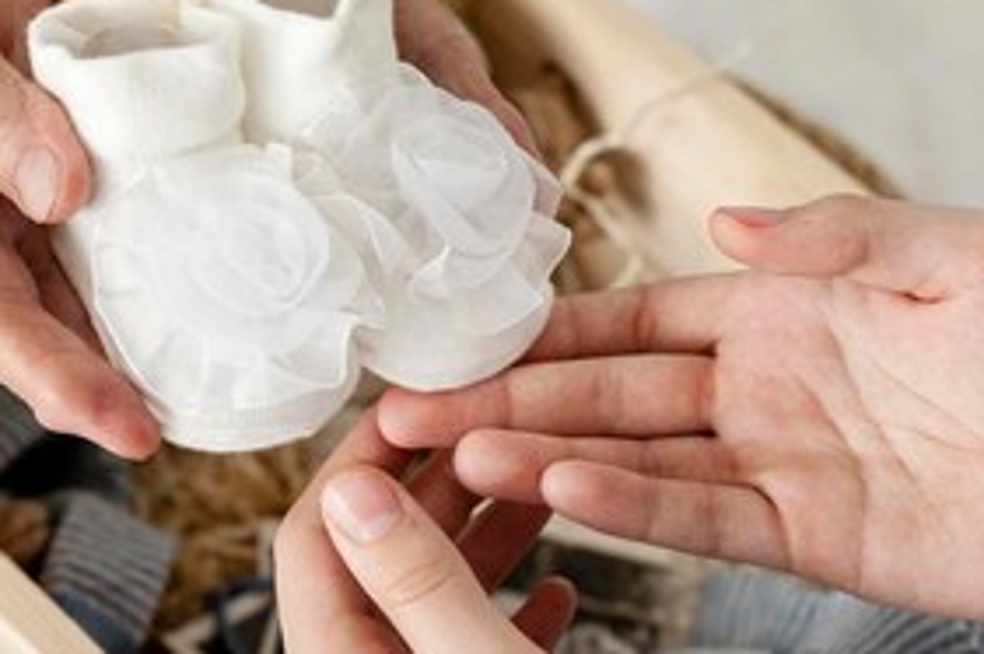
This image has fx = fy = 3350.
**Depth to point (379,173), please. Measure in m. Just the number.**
0.728

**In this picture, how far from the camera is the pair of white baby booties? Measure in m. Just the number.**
0.712

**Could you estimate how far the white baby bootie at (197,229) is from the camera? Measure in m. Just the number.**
0.707

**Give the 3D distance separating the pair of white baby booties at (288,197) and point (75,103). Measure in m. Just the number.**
0.050

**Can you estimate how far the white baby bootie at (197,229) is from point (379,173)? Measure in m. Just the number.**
0.046

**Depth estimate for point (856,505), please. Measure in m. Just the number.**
0.760

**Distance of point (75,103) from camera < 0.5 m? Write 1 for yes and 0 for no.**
0

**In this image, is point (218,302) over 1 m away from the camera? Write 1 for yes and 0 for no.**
0

